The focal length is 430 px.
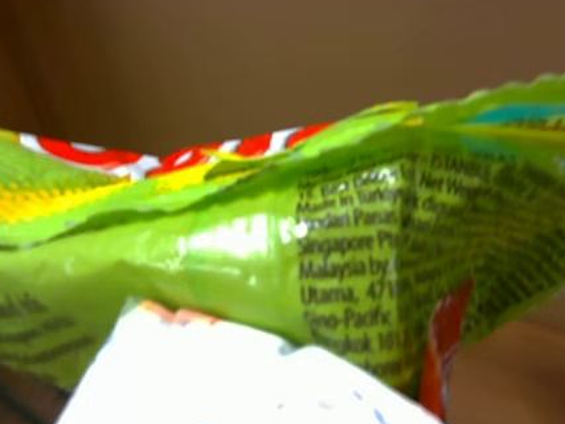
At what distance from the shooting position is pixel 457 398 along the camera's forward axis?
56.8 centimetres

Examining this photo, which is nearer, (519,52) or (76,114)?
(519,52)

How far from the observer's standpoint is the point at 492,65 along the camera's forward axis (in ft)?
1.314

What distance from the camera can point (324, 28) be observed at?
1.458ft

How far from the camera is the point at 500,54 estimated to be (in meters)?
0.392

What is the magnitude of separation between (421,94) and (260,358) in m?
0.436

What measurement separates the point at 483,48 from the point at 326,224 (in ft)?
1.348

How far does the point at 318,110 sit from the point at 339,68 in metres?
0.060

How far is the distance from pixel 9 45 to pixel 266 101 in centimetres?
39.6

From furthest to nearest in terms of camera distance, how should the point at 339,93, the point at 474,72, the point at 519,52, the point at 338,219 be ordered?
the point at 339,93 > the point at 474,72 > the point at 519,52 > the point at 338,219

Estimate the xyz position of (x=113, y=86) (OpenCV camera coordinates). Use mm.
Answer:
(-234, -174, 615)

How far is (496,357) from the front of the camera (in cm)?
61.2

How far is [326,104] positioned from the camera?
1.644 ft

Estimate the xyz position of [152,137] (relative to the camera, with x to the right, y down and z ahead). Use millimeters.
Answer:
(-192, -111, 656)

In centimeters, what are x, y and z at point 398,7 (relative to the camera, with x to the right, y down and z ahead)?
(11.0, -19.3, 40.2)

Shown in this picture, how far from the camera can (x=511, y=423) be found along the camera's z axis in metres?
0.544

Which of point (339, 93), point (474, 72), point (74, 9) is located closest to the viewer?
point (474, 72)

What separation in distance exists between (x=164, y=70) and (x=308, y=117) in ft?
0.647

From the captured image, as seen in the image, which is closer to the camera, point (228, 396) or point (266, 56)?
point (228, 396)

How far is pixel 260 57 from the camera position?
1.626 feet

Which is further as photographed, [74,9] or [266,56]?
[74,9]

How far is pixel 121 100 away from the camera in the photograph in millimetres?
627

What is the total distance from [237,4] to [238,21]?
0.018m
